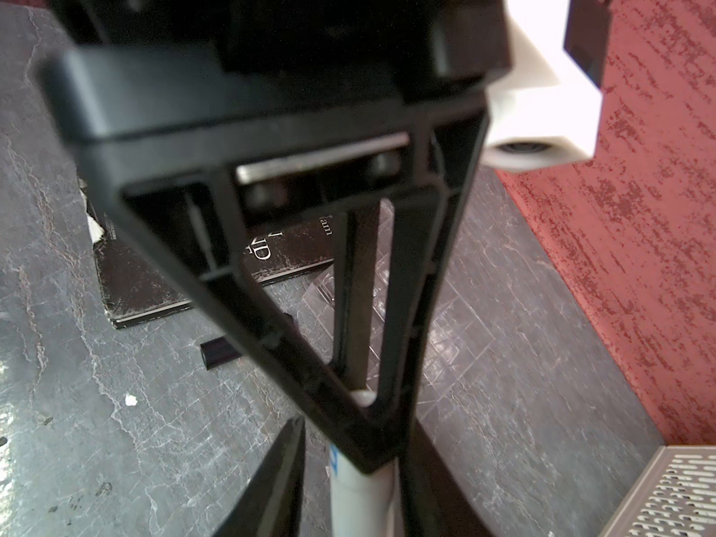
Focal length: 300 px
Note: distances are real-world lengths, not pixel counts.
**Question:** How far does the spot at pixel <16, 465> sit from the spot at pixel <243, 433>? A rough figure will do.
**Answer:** ~13 cm.

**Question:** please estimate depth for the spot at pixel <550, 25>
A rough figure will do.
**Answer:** ~8 cm.

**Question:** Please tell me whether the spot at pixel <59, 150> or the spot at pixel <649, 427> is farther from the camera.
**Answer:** The spot at pixel <649, 427>.

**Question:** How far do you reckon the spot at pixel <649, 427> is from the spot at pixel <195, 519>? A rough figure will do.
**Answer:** ~58 cm.

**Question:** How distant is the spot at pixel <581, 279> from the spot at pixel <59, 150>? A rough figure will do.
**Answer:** ~71 cm.

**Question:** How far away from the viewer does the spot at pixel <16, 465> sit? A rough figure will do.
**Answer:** ~17 cm.

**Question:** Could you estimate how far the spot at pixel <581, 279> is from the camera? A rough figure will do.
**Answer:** ~53 cm.

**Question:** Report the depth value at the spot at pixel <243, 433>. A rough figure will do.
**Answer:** ~23 cm.

